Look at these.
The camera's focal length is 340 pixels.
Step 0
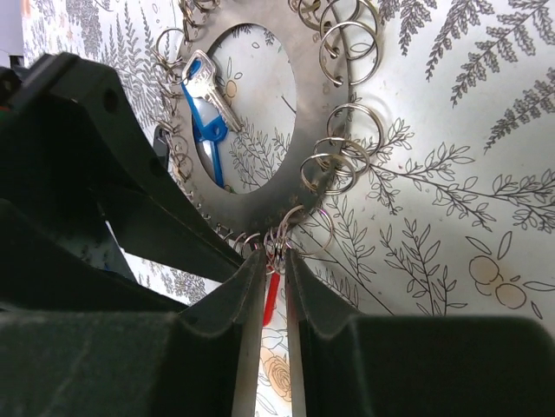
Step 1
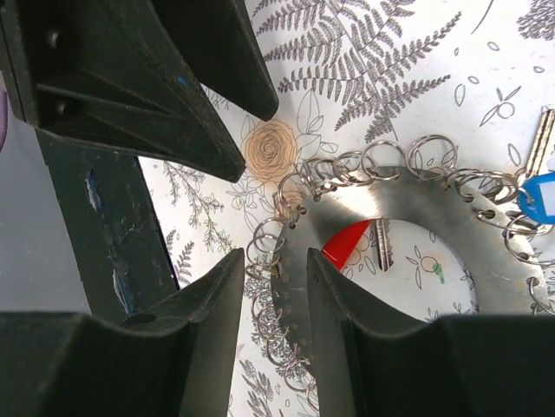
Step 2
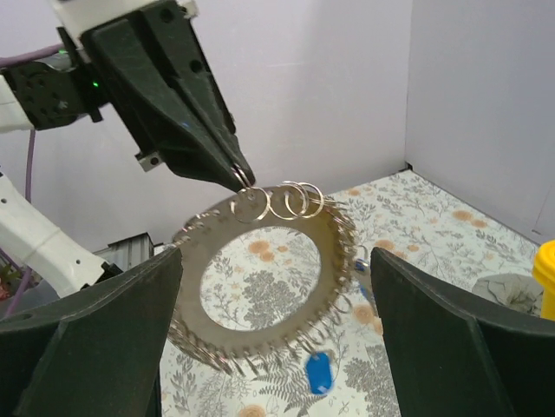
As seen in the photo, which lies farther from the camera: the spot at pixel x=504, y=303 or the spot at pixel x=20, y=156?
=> spot at pixel x=20, y=156
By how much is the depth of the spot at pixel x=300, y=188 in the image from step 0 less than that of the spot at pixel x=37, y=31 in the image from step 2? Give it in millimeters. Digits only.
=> 424
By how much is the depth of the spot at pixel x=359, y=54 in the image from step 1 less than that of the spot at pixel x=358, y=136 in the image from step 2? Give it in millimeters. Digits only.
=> 732
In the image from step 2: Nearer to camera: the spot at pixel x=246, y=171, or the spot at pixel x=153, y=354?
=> spot at pixel x=153, y=354
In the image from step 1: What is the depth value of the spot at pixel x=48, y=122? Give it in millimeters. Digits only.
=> 128
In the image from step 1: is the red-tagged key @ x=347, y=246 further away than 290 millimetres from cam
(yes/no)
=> no
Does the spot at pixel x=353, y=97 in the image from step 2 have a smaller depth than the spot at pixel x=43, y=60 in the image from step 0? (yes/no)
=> no
